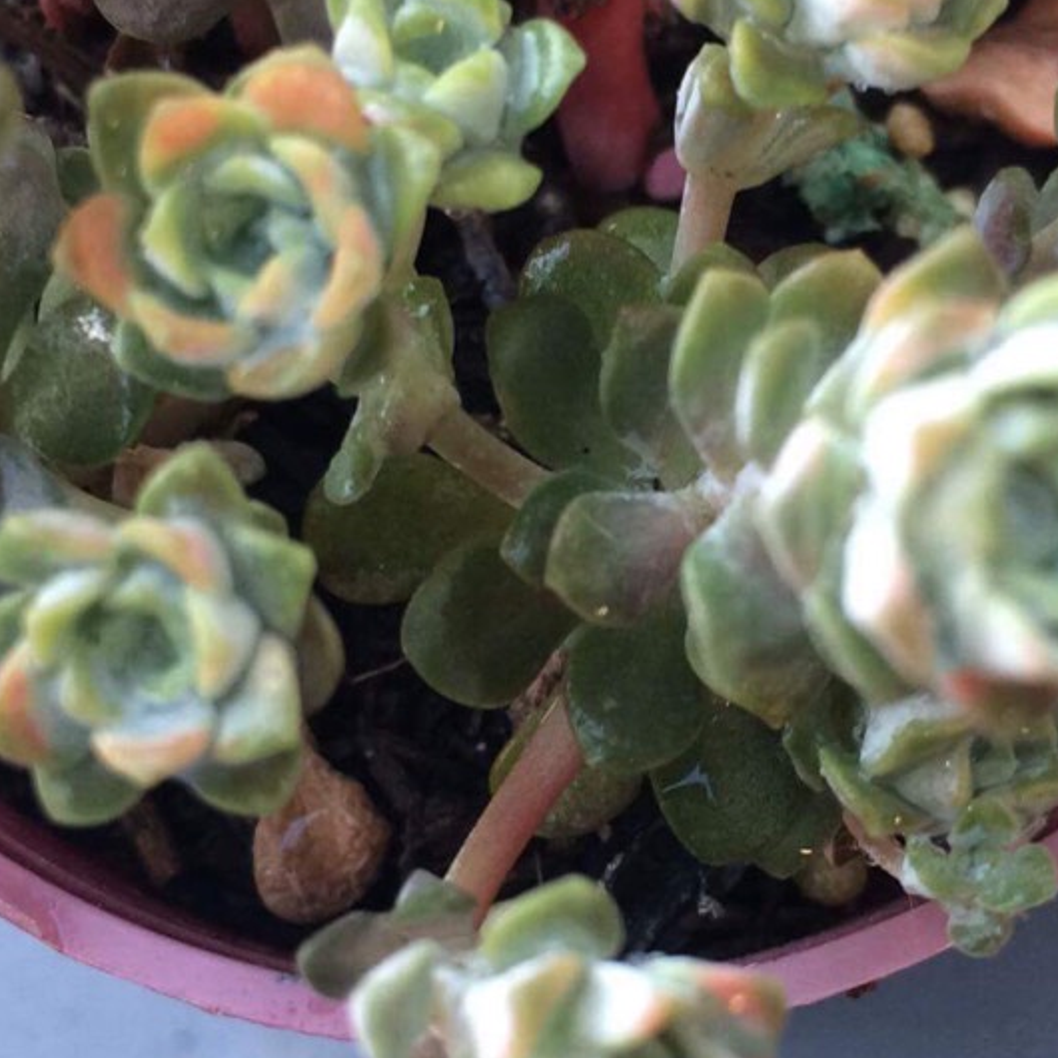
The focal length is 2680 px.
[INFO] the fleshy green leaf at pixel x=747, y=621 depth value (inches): 5.0
